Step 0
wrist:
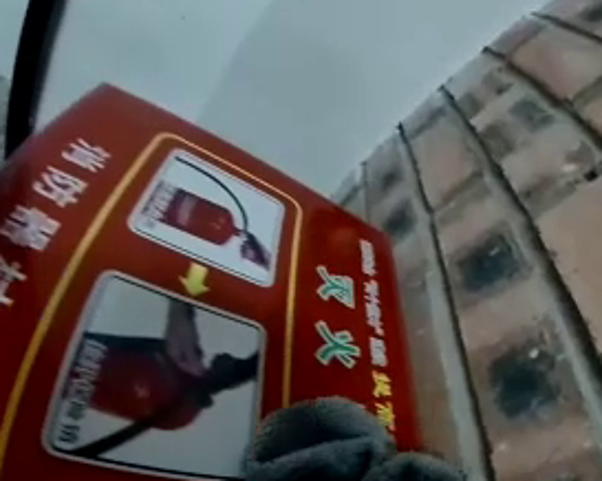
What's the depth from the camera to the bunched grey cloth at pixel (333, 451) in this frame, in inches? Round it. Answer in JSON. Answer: {"estimate_in": 4}
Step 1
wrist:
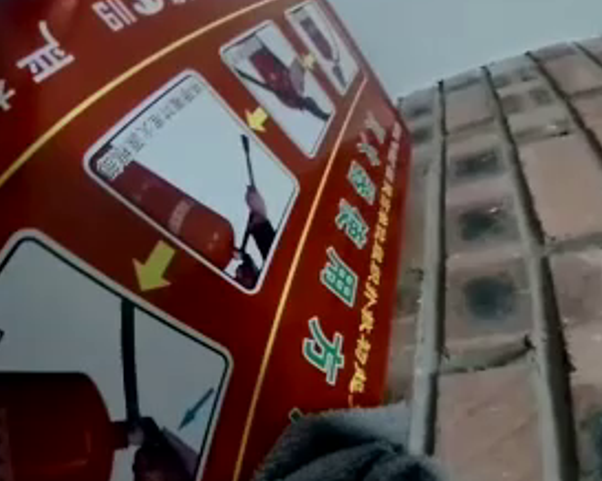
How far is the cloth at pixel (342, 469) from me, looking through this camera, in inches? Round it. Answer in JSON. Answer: {"estimate_in": 4}
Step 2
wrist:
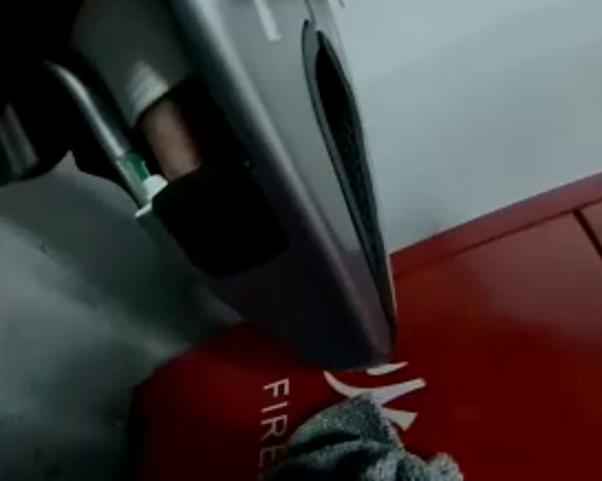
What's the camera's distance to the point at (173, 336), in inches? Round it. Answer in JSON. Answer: {"estimate_in": 14}
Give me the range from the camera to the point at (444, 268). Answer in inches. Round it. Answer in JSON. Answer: {"estimate_in": 6}
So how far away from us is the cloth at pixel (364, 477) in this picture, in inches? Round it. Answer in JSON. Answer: {"estimate_in": 3}
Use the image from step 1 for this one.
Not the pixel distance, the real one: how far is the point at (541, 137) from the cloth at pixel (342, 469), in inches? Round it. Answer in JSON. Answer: {"estimate_in": 11}
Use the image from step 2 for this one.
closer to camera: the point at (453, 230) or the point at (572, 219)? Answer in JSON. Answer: {"estimate": "point at (572, 219)"}
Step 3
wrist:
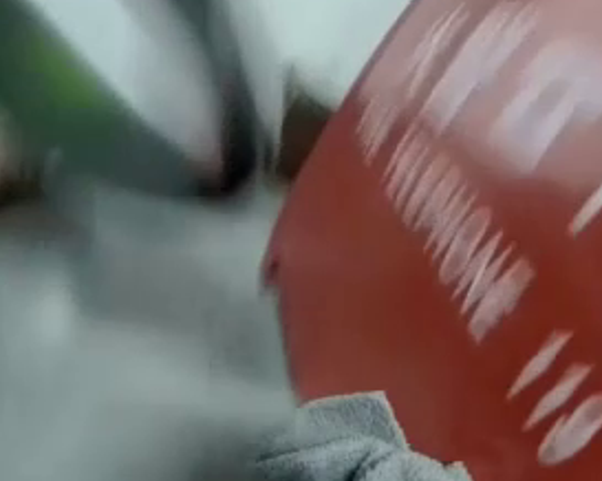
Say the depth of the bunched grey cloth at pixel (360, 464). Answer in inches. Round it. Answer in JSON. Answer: {"estimate_in": 4}
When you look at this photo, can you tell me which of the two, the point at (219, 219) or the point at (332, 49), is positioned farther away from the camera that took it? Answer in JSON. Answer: {"estimate": "point at (332, 49)"}
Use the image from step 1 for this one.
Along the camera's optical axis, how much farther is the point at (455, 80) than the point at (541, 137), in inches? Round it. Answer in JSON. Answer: {"estimate_in": 7}
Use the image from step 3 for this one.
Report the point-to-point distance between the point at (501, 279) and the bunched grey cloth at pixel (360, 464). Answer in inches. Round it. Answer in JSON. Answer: {"estimate_in": 3}
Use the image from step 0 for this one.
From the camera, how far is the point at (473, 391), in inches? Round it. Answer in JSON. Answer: {"estimate_in": 5}
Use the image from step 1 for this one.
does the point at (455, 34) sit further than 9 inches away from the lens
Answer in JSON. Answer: {"estimate": true}
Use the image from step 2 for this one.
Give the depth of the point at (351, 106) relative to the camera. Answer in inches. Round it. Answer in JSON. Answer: {"estimate_in": 4}
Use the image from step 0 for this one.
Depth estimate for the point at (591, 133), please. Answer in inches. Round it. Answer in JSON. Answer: {"estimate_in": 6}
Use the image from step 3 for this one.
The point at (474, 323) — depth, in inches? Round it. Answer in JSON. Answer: {"estimate_in": 4}
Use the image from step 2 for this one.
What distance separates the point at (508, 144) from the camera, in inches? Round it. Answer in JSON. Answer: {"estimate_in": 13}
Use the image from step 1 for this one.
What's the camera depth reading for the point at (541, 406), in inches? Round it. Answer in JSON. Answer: {"estimate_in": 4}
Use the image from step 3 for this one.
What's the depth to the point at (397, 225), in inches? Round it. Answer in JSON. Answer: {"estimate_in": 7}
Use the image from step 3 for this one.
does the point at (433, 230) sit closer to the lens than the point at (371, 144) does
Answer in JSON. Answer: {"estimate": true}
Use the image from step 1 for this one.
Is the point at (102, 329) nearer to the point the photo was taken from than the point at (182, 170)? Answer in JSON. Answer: {"estimate": true}
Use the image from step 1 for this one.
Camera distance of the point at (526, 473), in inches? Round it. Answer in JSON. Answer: {"estimate_in": 3}
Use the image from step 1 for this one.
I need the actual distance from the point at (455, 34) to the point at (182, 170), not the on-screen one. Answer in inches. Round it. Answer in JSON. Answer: {"estimate_in": 18}
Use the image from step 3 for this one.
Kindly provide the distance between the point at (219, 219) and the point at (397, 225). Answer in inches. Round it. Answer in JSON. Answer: {"estimate_in": 11}
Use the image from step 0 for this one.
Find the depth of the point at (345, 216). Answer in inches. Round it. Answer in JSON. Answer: {"estimate_in": 9}
